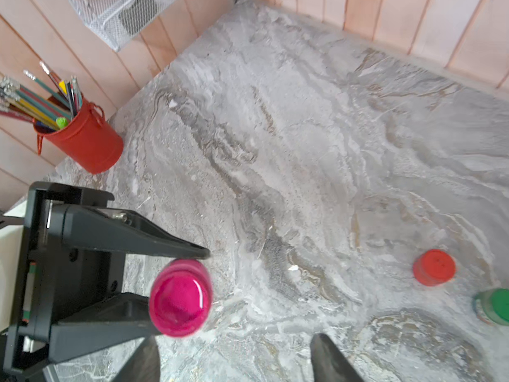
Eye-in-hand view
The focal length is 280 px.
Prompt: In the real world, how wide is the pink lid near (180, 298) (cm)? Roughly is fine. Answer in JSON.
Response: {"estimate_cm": 3}

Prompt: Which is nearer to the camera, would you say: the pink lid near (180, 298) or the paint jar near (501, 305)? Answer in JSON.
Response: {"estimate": "pink lid"}

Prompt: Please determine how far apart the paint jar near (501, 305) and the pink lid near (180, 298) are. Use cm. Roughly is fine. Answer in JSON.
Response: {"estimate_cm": 32}

